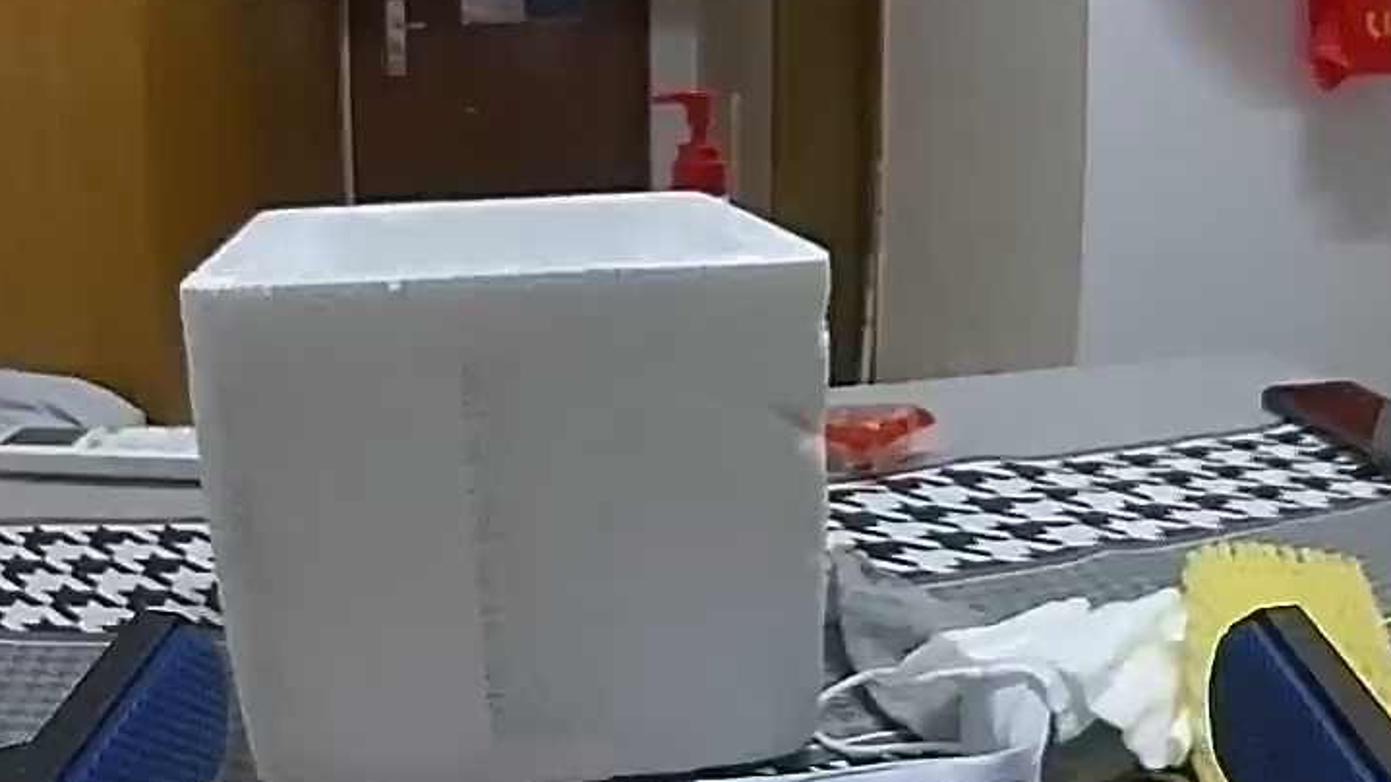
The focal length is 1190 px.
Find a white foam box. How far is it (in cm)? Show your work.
Location: (507, 446)
Edges: (212, 509), (825, 483)
Span in the image = √((825 - 212)² + (509 - 483)²) = 614 px
Physical span ≈ 16.8 cm
Distance = focal length × physical span / span in the image = 1190 × 16.8 / 614 = 32.6 cm
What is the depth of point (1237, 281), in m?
1.635
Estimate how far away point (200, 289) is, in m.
0.282
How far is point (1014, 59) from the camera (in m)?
1.757
